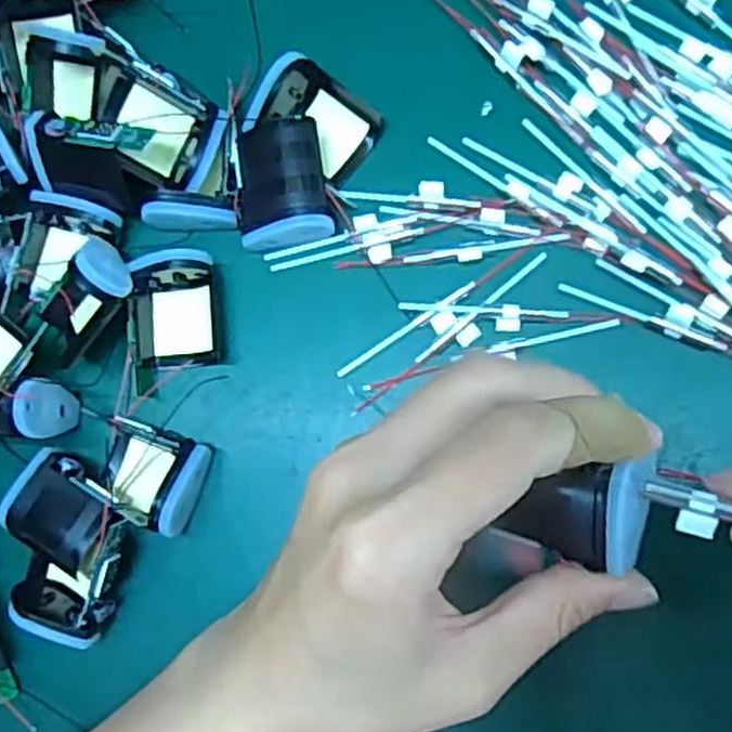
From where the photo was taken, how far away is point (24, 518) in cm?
29.3

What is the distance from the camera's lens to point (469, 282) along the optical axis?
0.973 feet

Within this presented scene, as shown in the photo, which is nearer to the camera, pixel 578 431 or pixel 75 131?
pixel 578 431

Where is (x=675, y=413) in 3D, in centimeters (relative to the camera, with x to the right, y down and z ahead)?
(10.8, 1.7, 27.9)

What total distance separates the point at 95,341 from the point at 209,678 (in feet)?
0.521

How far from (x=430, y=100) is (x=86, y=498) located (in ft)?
0.650

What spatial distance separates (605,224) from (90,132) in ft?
0.621

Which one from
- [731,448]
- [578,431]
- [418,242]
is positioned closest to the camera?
[578,431]

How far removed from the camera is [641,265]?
0.279 metres

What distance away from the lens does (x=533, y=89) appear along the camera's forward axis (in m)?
0.302

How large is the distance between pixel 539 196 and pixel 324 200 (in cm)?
7.8

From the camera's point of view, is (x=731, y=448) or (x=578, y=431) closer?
(x=578, y=431)

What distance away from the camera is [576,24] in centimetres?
30.0

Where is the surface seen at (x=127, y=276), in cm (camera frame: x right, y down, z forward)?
(-9.0, -3.3, 29.8)

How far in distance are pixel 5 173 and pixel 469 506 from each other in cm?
23.6

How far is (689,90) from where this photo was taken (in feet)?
0.946

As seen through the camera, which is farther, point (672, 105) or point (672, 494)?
point (672, 105)

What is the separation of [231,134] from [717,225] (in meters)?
0.179

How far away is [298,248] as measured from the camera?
1.005 ft

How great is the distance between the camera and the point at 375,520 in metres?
0.167

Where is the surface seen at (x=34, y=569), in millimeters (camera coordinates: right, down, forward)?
(-128, 79, 298)

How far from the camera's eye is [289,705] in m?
0.190

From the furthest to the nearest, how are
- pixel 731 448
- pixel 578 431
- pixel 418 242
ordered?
pixel 418 242 → pixel 731 448 → pixel 578 431
